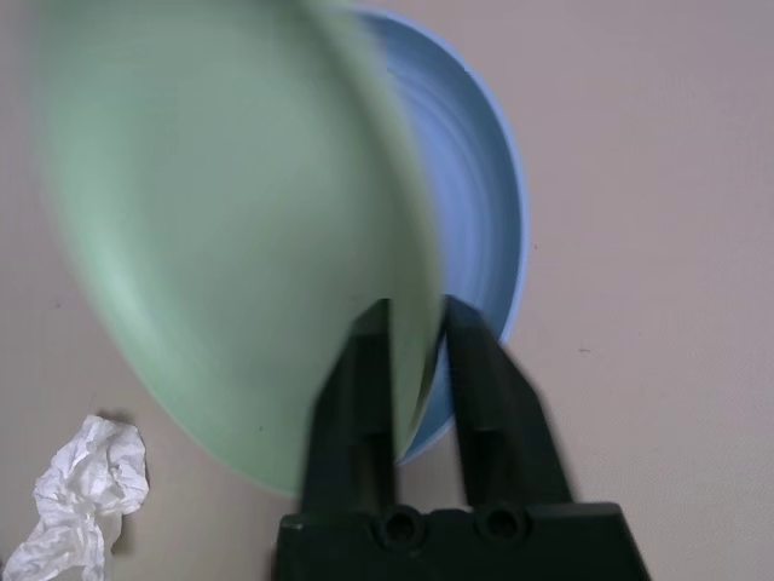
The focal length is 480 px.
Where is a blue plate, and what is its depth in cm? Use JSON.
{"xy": [466, 230], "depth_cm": 19.4}
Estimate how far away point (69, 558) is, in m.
0.217
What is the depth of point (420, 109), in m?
0.208
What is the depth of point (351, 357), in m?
0.104
